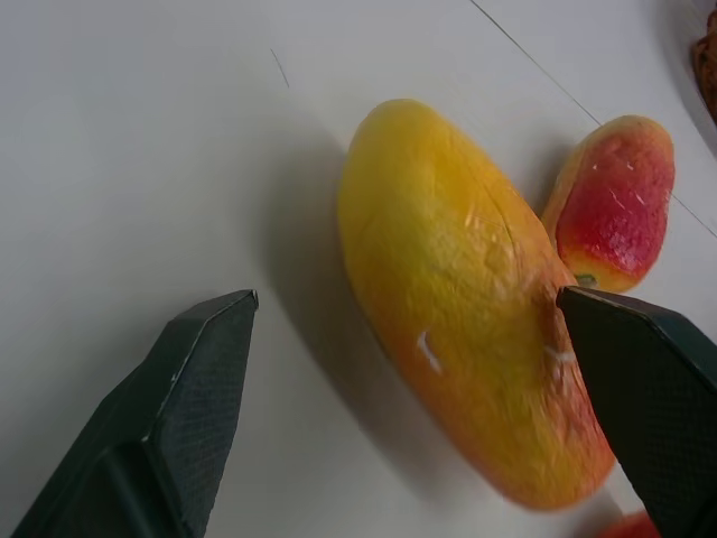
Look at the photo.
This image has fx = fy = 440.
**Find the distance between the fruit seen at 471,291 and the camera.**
8.9 cm.

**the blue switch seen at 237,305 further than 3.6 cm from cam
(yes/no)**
I don't see the blue switch anywhere in the frame.

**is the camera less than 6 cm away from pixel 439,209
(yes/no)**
No.

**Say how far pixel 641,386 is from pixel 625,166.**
13.3 cm.

